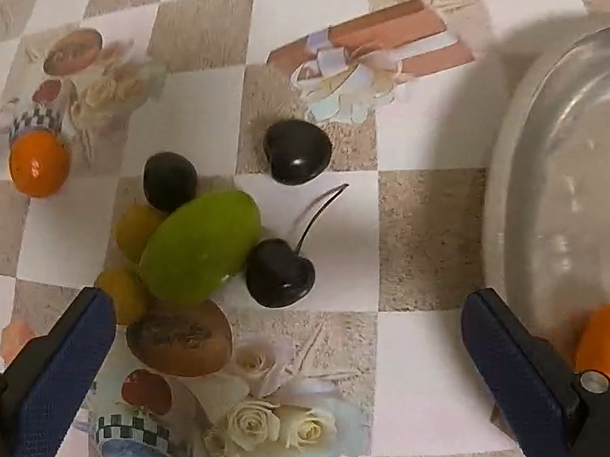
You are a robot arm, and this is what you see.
### How wide is the dark cherry at 296,147, so I know how far to open the claw?
27 mm.

### Quick one: depth of the dark cherry at 296,147?
177 mm.

